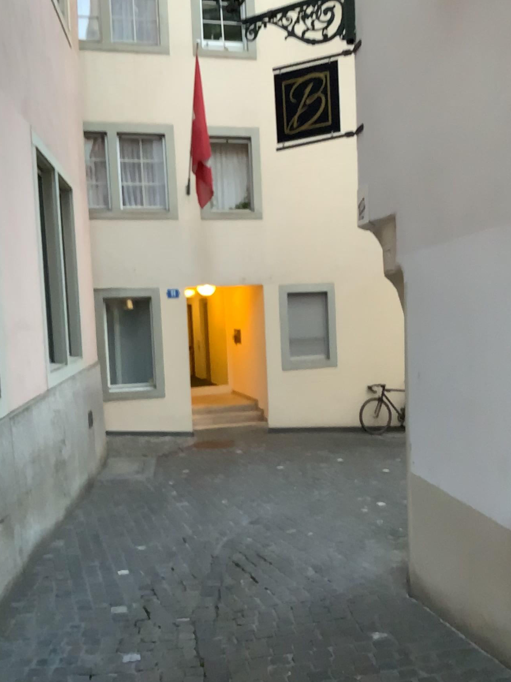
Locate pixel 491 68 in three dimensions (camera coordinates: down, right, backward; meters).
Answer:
(-1.16, 1.01, -2.71)

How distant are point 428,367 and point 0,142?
3.15m

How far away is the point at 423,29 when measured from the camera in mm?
3331

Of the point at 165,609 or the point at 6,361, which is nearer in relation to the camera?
the point at 165,609

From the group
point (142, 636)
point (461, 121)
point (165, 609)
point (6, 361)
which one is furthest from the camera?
point (6, 361)

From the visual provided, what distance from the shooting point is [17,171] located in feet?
16.1

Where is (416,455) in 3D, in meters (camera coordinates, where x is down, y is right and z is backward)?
(0.64, 0.90, -3.50)

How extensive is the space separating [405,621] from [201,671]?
1102 millimetres

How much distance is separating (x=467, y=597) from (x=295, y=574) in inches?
53.4

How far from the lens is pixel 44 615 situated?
11.8ft

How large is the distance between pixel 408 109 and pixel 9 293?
2.87m

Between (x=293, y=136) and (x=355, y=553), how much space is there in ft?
10.0

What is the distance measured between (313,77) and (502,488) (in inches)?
123

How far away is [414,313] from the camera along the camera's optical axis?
3.58 m

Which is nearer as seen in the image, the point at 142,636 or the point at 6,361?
the point at 142,636

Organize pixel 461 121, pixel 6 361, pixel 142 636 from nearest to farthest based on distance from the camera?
pixel 461 121
pixel 142 636
pixel 6 361

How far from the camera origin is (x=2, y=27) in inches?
175

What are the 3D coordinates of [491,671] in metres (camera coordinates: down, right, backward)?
(1.43, 1.02, -2.74)

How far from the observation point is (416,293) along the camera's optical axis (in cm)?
355

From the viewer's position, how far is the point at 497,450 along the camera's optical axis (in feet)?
9.15

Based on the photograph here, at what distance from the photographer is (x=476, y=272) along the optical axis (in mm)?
2900

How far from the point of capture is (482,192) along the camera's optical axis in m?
2.83
